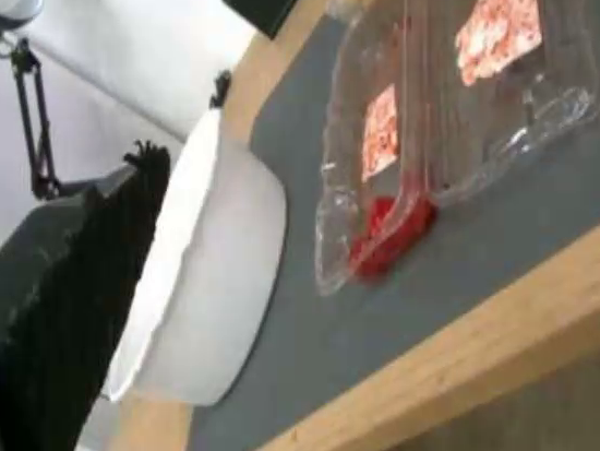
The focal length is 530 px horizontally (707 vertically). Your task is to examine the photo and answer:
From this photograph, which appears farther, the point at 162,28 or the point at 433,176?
the point at 162,28

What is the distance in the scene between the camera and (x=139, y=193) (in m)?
0.115

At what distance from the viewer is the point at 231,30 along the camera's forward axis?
41.01 inches

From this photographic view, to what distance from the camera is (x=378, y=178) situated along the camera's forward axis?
14.54 inches

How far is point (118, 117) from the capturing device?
1.174 meters

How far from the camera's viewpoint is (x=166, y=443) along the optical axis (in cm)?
70.1

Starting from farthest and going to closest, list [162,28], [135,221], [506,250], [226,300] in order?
[162,28] → [226,300] → [506,250] → [135,221]

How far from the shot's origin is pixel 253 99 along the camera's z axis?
875mm

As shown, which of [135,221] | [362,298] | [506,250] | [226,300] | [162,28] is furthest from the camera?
[162,28]

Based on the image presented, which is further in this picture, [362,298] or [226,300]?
[226,300]

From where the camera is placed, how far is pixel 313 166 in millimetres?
533

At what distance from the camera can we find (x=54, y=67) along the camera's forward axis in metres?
1.122

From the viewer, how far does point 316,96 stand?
593 millimetres

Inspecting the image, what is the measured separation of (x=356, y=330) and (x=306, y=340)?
0.073m

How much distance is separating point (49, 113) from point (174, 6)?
0.373m

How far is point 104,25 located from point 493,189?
98.2cm

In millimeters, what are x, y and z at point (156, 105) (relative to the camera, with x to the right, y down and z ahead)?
(-316, -203, 1201)

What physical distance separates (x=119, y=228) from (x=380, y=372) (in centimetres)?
24.6

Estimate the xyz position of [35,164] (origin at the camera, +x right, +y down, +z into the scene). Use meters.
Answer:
(-0.498, -0.090, 1.049)

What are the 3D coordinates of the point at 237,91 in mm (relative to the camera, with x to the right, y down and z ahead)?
(-115, -192, 1001)

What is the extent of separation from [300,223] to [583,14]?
31.0 centimetres

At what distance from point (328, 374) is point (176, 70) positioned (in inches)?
33.80
